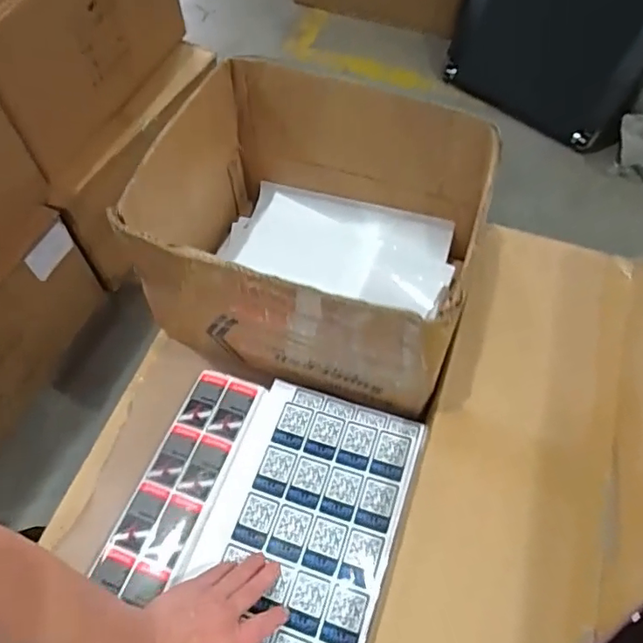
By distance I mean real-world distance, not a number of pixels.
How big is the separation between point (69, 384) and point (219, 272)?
775 millimetres

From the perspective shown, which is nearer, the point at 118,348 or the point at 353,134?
the point at 353,134

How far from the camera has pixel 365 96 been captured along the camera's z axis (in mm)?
559

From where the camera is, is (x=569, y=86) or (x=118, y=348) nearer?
(x=118, y=348)

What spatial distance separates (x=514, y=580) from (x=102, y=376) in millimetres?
915

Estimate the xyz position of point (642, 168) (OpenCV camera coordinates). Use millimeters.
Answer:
(859, -410, 1446)

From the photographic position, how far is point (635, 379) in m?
0.578

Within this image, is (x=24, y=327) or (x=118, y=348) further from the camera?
(x=118, y=348)

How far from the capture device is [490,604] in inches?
17.68

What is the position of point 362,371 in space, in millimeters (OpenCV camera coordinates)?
(44, 53, 571)

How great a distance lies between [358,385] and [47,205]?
74.3 centimetres

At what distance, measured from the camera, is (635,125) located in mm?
1437

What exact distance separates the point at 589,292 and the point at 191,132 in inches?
20.64

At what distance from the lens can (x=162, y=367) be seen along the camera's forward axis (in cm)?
66.6

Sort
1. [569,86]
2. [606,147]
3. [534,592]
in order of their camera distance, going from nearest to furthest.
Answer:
[534,592] → [606,147] → [569,86]

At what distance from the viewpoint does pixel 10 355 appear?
0.989 m

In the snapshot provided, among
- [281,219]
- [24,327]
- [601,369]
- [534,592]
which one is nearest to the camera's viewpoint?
[534,592]

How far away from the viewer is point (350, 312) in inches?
17.88

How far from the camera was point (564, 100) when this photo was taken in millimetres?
1905

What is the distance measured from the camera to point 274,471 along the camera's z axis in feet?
1.888

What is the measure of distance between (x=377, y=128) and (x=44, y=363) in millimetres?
823

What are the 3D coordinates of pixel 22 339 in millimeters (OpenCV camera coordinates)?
(-555, 33, 1002)

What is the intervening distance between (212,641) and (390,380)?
11.24 inches
